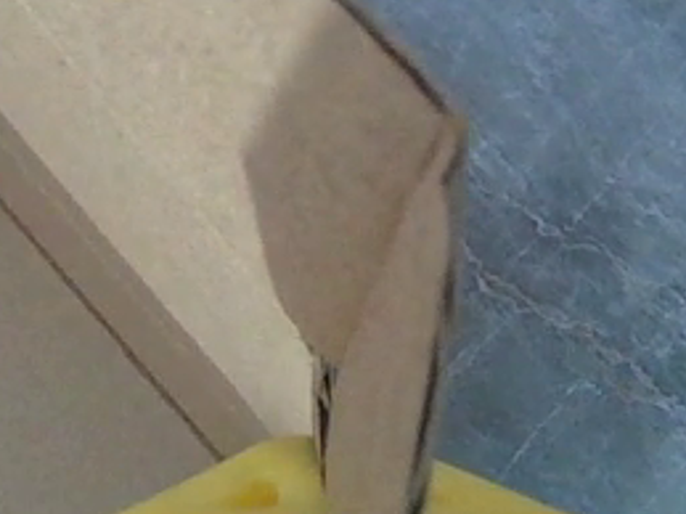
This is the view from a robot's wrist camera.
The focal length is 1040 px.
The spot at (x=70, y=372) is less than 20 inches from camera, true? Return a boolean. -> true
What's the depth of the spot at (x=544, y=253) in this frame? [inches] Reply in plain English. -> Estimated at 9.8 inches.
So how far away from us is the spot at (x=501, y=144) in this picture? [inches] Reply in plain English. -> Somewhere near 9.9 inches.
